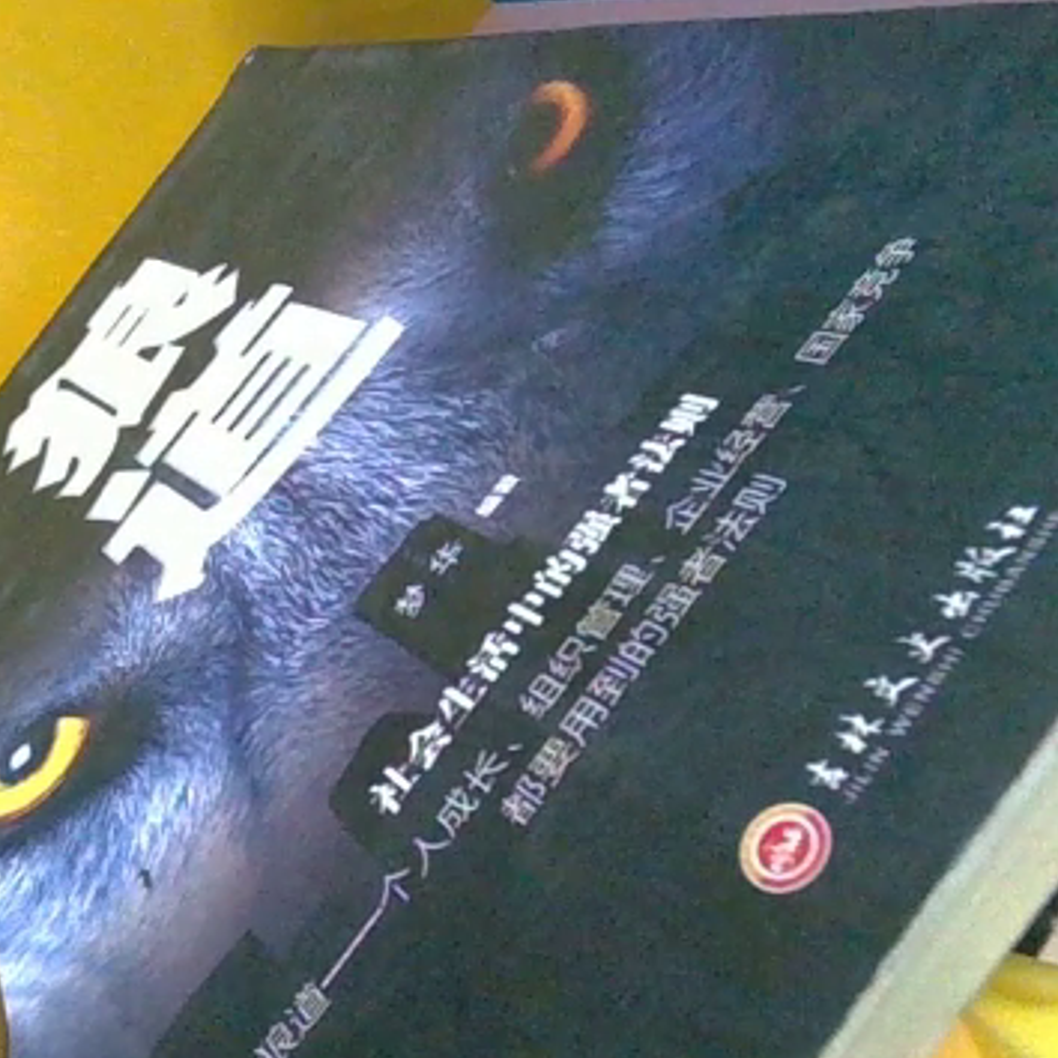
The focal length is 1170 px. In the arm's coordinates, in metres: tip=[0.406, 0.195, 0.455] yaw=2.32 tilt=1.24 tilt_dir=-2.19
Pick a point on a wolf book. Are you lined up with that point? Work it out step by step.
Wolf book: pixel (491, 578)
Spot straight below the gripper: (422, 993)
Offset right in the image: about 0.009 m
Offset up in the image: about 0.038 m
Image right, in the arm's axes = (cos(yaw), sin(yaw)) = (cos(2.32), sin(2.32)) = (-0.681, 0.732)
Image up, in the arm's axes = (-sin(yaw), cos(yaw)) = (-0.732, -0.681)
Move = offset right * image right + offset up * image up = 0.009 * (-0.681, 0.732) + 0.038 * (-0.732, -0.681) = (-0.034, -0.019) m
New position = tip + move = (0.406, 0.195) + (-0.034, -0.019) = (0.372, 0.176) m
Length of the move = sqrt((-0.034)^2 + (-0.019)^2) = 0.039 m
Lined up (within 0.02 m)? 0.039 >= 0.02, so no
